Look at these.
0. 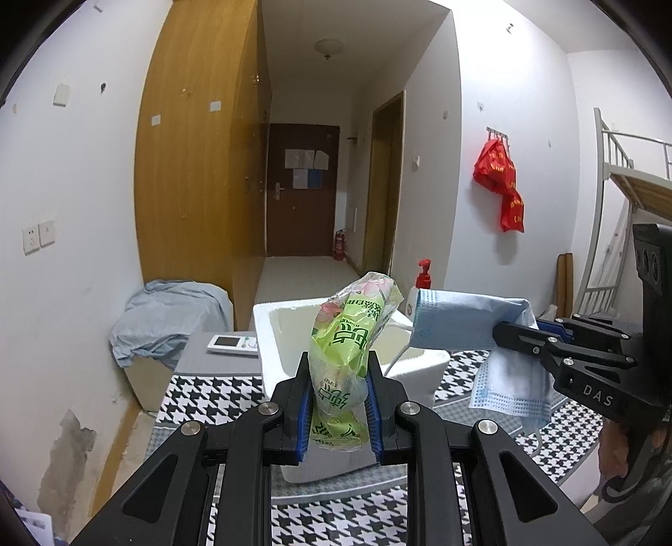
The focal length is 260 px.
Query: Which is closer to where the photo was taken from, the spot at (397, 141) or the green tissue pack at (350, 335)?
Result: The green tissue pack at (350, 335)
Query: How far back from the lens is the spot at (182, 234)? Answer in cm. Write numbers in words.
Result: One hundred twenty centimetres
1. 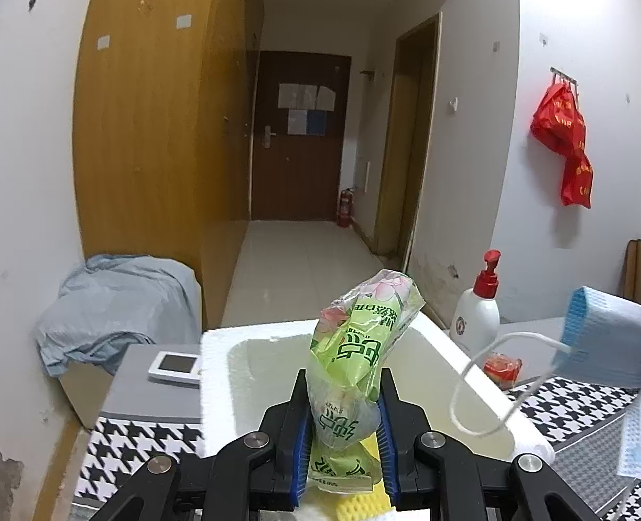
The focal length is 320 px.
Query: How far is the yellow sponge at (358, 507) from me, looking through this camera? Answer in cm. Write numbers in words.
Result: Twenty centimetres
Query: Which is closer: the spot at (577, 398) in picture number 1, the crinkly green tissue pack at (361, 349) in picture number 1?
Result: The crinkly green tissue pack at (361, 349) in picture number 1
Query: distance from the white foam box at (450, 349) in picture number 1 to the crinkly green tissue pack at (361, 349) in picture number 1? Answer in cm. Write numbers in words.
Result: Fifteen centimetres
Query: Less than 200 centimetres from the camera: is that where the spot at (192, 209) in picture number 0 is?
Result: Yes
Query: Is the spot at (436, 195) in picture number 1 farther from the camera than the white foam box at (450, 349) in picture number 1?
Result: Yes
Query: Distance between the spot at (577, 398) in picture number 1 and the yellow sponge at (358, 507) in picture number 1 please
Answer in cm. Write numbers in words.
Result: Thirty-nine centimetres
